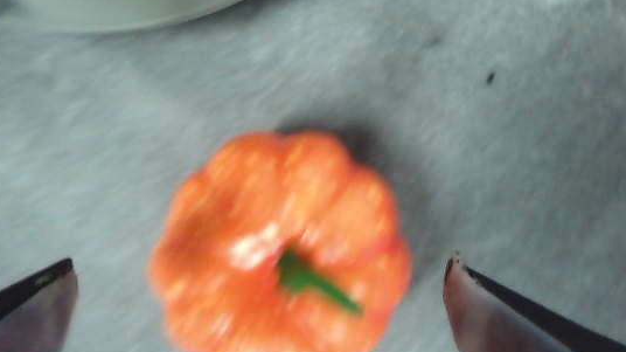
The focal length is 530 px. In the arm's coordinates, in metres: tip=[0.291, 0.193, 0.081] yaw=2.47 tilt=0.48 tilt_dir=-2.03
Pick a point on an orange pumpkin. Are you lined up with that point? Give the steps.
Orange pumpkin: at (280, 266)
Going straight down, the gripper lands at: (270, 265)
Gap right in the picture ≈ 0.004 m
Gap up in the picture ≈ 0.000 m
Picture right, in the arm's axes = (cos(yaw), sin(yaw)) = (cos(2.47), sin(2.47)) = (-0.783, 0.622)
Picture up, in the arm's axes = (-sin(yaw), cos(yaw)) = (-0.622, -0.783)
Move = gap right × picture right + gap up × picture up = 0.004 × (-0.783, 0.622) + 0.000 × (-0.622, -0.783) = (-0.003, 0.002) m
Goal = tip + move = (0.291, 0.193) + (-0.003, 0.002) = (0.288, 0.195) m
Length of the move = √((-0.003)² + 0.002²) = 0.004 m
Lined up (within 0.02 m)? 0.004 < 0.02, so yes
